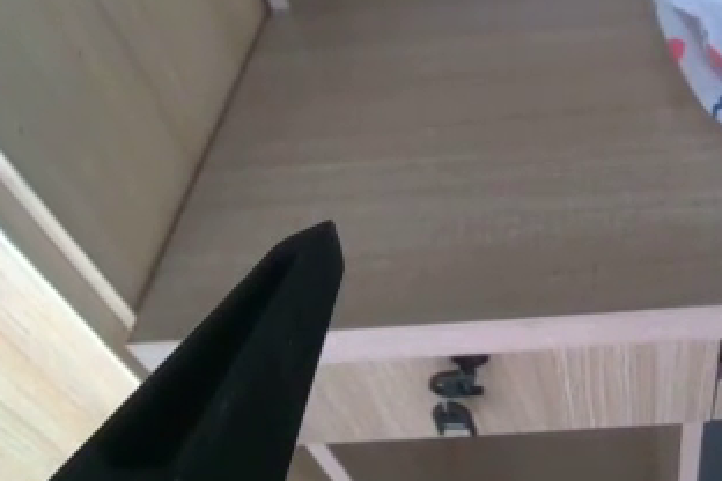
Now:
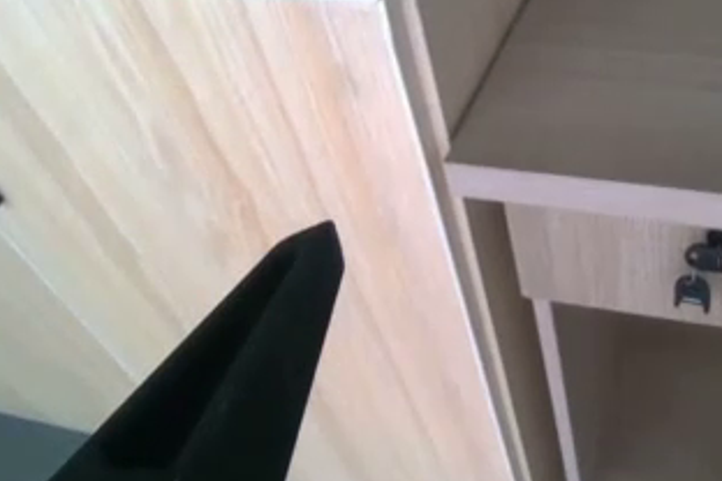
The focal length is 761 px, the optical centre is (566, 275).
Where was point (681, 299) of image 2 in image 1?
[443, 426]
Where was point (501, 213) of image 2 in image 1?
hidden
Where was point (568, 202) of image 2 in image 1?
hidden
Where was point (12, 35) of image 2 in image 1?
out of view
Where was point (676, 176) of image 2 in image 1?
[395, 310]
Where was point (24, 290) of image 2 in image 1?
out of view
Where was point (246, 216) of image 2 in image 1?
out of view
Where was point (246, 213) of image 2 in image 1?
out of view
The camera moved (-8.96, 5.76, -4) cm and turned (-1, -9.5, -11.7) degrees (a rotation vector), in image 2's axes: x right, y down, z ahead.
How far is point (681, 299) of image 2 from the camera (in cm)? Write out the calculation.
Match in image 1: (443, 426)
Lens distortion: small
Without the rotation = (443, 426) rotated by (1, 9.5, 11.7) degrees = (543, 395)
Disparity in x = 543 - 681 = -138 px
Pixels from centre = 543 - 566 = -23 px
Depth = (focal length · move right - pixels from centre · move ahead) / disparity = (761 · (-8.96) - (-23) · (-4)) / (-138) = (-6818.56 - 92) / (-138) = -6910.56 / (-138) = 50.1 cm
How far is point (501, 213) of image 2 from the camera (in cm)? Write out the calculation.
Match in image 1: hidden, so can't triangulate
Estimated depth ≈ 56.1 cm
